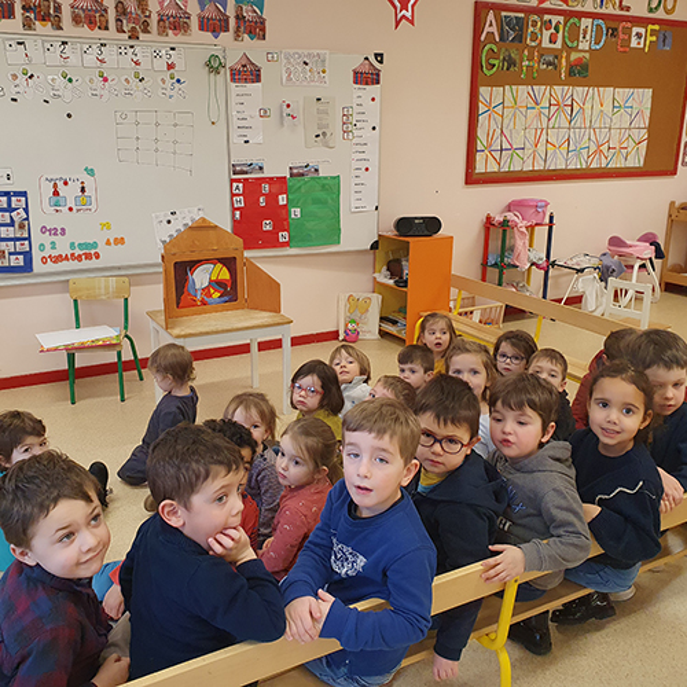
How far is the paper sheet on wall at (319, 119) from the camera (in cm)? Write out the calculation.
Edge pixels: (319, 97), (319, 147)
Actual size ≈ 36.3 cm
Size in the image = 147 − 97 = 50 px
Focal length ≈ 670 px
Depth = focal length × actual size ÷ size in the image = 670 × 36.3 ÷ 50 = 486.4 cm
